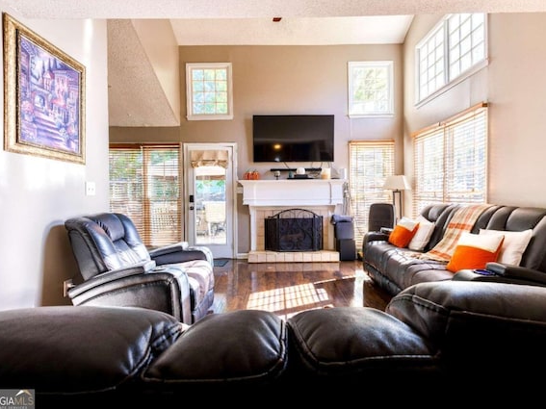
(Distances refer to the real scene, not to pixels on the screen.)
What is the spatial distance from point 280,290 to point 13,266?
2.59m

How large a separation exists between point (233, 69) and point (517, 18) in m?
4.17

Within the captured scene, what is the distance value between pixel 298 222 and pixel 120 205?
321 cm

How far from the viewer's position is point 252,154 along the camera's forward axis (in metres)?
5.75

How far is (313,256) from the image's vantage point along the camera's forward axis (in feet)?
17.7

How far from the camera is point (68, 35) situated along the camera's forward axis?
2650 millimetres

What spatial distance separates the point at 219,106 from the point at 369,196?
125 inches

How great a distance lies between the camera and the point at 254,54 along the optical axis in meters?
5.75

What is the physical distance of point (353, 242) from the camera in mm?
5430

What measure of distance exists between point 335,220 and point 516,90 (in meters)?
3.07

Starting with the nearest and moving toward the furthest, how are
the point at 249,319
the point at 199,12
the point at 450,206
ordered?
the point at 249,319 → the point at 199,12 → the point at 450,206

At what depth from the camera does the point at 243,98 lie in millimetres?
5762

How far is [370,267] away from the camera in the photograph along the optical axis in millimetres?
4000

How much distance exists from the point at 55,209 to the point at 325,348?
262cm

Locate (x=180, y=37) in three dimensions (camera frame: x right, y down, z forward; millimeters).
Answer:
(-1596, -2902, 5587)

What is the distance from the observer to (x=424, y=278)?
252 centimetres

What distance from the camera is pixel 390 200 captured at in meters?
5.80

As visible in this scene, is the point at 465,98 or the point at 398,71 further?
the point at 398,71

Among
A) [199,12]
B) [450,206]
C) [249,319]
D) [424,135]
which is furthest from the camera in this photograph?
[424,135]

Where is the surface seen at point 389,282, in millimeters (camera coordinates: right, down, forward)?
(1224, 818, 3324)

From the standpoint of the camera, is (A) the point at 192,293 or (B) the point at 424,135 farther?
(B) the point at 424,135

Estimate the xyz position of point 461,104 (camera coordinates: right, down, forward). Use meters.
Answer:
(2.38, -1.26, 3.97)

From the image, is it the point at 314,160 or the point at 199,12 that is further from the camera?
the point at 314,160
